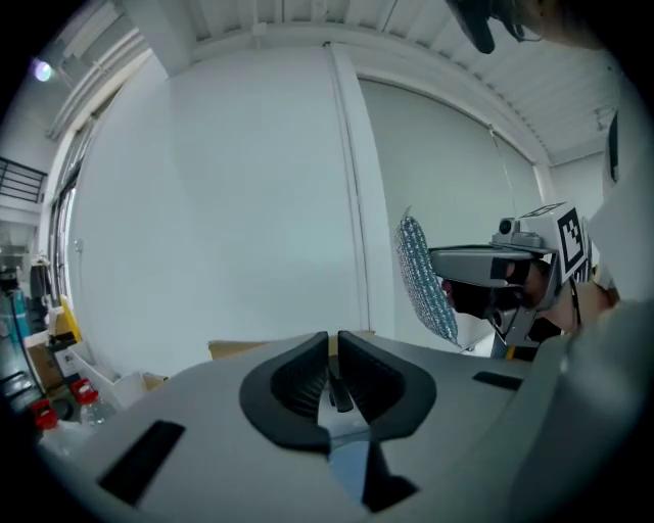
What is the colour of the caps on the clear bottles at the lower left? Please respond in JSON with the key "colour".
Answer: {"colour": "red"}
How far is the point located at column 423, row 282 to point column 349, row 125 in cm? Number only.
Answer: 69.1
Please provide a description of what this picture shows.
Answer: A wide-angle view from a gripper shows its dark jaws in the foreground, a large pale wall behind them, and, on the right, a hand-held device bearing a black-and-white square marker beside an elongated, patterned object.
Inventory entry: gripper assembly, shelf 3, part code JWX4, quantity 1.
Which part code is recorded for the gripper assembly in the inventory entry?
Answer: JWX4
